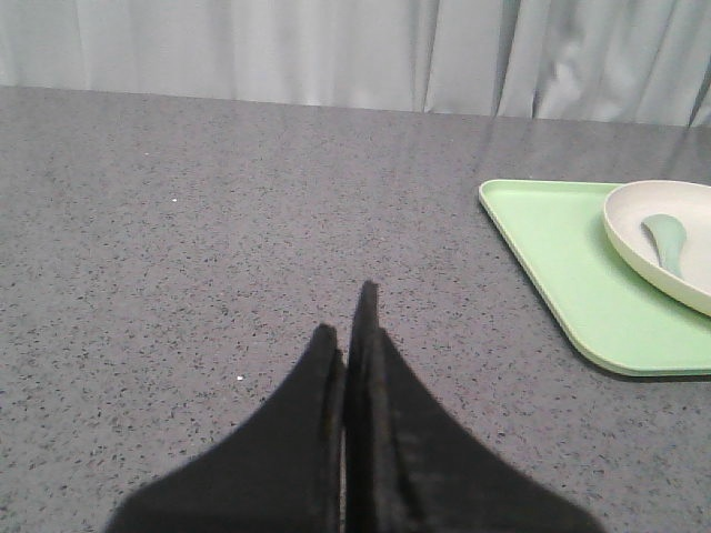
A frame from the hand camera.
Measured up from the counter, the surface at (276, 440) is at 185 millimetres.
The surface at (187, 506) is 192 millimetres above the counter.
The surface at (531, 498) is 192 millimetres above the counter.
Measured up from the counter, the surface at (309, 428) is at 184 millimetres.
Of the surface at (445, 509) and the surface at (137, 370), the surface at (445, 509) is higher.
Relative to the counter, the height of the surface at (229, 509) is 193 millimetres.
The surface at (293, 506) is 193 millimetres above the counter.
